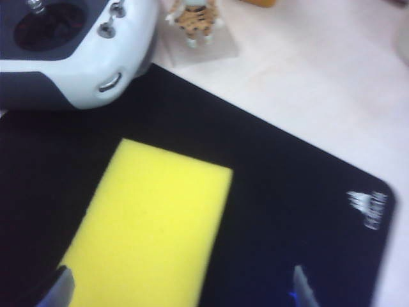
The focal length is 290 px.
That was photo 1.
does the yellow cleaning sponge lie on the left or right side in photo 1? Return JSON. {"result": "left"}
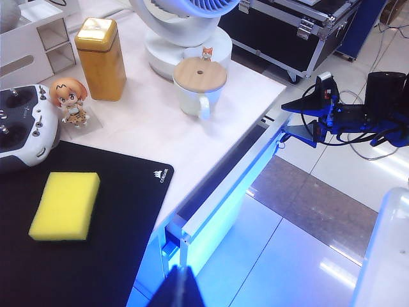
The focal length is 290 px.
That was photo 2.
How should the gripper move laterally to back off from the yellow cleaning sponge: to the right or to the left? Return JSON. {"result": "right"}
